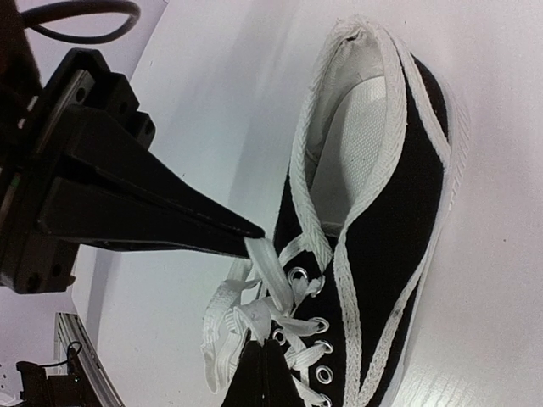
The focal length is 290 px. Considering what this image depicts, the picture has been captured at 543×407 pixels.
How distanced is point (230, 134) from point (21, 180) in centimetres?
19.8

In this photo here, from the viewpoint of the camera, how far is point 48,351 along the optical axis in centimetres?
49.7

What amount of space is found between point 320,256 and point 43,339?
719 millimetres

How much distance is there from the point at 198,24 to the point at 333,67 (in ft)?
1.221

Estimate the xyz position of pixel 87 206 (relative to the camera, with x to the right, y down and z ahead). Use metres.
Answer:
(-0.058, 0.001, 0.083)

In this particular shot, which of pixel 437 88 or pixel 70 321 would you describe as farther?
pixel 70 321

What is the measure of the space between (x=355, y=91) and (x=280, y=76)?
0.377 ft

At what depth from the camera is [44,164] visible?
81mm

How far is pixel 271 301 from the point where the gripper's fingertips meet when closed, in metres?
0.020

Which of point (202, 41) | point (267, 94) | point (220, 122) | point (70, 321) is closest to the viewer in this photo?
point (267, 94)

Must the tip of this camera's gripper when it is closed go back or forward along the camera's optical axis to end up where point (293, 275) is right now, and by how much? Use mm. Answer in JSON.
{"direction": "forward", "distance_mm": 20}

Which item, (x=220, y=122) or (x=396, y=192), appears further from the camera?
(x=220, y=122)

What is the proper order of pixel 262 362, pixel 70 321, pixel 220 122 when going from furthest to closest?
pixel 70 321 > pixel 220 122 > pixel 262 362

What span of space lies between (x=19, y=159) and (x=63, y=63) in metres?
0.044

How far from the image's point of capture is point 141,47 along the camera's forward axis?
20.81 inches

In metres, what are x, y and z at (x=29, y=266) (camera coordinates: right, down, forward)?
(-0.082, 0.022, 0.077)

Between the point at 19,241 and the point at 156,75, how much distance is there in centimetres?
43.2

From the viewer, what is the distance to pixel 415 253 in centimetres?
9.2

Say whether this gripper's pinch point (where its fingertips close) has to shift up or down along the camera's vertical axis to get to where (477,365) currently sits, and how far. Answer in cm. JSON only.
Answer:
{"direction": "down", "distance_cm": 2.9}

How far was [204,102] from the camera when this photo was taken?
0.304 meters

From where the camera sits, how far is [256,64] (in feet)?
0.852

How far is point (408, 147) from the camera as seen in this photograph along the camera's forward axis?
3.41 inches

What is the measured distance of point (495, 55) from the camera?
0.122 metres

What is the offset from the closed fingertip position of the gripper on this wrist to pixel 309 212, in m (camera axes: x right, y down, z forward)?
(0.018, -0.049, 0.019)

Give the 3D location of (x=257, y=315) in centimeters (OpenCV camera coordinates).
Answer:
(-0.3, 3.9, 9.8)

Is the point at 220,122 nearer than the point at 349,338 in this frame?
No

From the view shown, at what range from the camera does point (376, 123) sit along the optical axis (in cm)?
13.3
